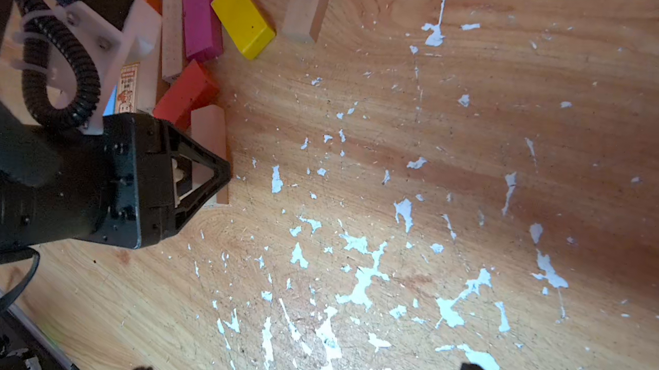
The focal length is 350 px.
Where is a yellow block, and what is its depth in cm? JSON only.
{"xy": [251, 32], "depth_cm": 27.0}
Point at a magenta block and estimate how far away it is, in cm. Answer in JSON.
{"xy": [203, 27], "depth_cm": 29.4}
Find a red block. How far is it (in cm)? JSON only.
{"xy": [192, 92], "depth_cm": 29.0}
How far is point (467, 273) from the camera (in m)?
0.201
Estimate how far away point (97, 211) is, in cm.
18.2
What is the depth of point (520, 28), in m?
0.201
